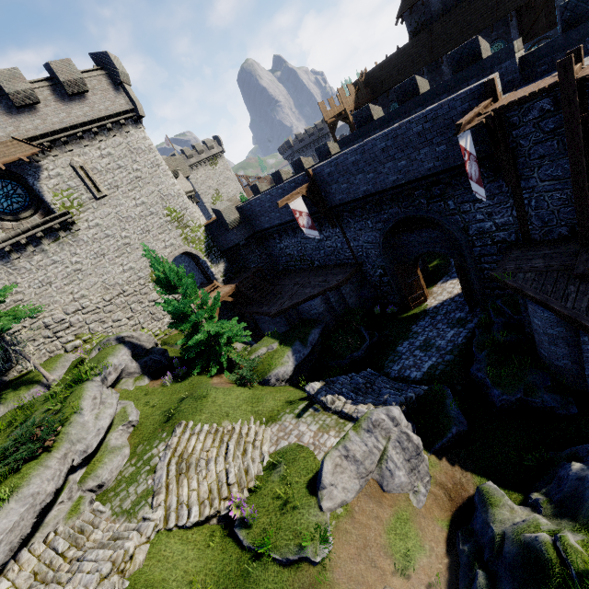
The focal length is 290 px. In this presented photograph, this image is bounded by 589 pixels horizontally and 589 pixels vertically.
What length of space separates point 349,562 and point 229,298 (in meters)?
18.1

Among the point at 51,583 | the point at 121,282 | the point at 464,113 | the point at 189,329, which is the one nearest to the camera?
the point at 51,583

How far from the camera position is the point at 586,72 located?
27.9 ft

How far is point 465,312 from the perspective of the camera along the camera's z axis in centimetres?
1730

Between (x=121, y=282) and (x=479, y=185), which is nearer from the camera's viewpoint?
(x=479, y=185)

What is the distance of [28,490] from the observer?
935 centimetres

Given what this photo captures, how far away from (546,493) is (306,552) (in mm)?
6713

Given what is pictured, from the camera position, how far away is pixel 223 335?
16.4 metres

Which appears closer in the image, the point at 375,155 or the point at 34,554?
the point at 34,554

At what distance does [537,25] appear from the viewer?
25.4m

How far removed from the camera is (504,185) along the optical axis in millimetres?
12625

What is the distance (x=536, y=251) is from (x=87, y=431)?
19818 millimetres

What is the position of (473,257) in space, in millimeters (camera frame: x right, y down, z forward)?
(9260, -1928, 15234)

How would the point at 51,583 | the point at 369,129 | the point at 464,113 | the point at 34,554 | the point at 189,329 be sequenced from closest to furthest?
the point at 51,583, the point at 34,554, the point at 464,113, the point at 189,329, the point at 369,129

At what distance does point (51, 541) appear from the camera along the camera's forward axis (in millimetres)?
9141

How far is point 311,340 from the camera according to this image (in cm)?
1791

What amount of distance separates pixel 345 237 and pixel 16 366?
21.6 m

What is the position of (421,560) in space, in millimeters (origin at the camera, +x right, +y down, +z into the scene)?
(3554, 7428, 8211)

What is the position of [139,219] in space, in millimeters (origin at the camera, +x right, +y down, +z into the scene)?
(-11494, -5559, 21828)

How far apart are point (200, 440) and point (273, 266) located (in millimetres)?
18563

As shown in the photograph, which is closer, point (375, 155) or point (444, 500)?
point (444, 500)

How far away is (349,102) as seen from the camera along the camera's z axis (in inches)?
1319

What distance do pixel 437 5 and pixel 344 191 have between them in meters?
29.8
